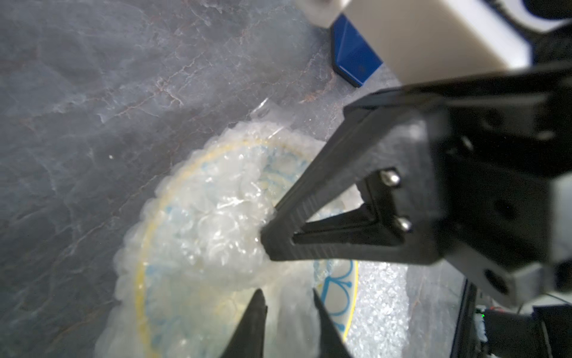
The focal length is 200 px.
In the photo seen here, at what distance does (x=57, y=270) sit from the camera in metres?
0.092

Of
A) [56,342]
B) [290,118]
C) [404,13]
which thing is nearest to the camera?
[404,13]

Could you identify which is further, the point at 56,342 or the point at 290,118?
the point at 290,118

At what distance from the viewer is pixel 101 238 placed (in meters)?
0.103

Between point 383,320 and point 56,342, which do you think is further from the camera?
point 383,320

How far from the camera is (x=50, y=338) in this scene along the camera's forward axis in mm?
87

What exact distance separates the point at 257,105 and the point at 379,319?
0.790 feet

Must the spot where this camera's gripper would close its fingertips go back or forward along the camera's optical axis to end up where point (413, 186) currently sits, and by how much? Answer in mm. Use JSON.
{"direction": "back", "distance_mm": 26}

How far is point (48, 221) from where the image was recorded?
0.309 feet

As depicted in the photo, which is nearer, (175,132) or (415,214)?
(415,214)

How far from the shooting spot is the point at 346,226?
0.097 metres

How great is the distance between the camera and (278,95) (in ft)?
0.667

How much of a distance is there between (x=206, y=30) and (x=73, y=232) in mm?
165

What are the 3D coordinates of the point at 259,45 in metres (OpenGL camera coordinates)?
(-0.026, 0.128, -0.203)

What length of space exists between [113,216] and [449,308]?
0.450m

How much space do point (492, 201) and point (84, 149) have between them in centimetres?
17.9

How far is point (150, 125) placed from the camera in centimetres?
12.9

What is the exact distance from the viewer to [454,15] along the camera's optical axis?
55mm

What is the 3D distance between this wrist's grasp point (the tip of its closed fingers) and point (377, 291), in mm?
173

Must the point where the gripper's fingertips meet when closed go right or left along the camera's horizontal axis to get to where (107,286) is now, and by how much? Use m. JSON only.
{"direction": "left", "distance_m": 0.089}

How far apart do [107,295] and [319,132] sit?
21.0 cm

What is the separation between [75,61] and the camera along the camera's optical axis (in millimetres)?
113

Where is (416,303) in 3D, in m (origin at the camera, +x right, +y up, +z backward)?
(0.177, -0.153, -0.267)

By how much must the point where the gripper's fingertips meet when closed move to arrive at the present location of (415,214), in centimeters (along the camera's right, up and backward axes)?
(4.8, 3.9, 2.2)

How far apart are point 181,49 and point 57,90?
0.263 feet

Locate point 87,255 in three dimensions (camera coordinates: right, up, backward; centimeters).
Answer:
(-9.8, -3.5, -9.9)

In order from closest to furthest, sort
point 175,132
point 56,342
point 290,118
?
point 56,342, point 175,132, point 290,118
